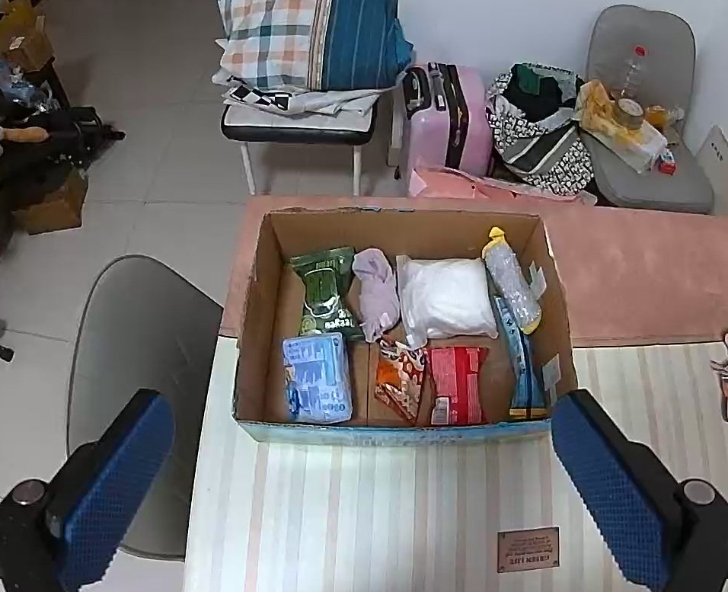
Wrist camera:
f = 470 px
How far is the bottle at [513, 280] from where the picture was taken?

~53.1 cm.

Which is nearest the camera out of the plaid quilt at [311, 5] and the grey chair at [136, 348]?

The grey chair.

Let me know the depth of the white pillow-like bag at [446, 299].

~53.7 cm.

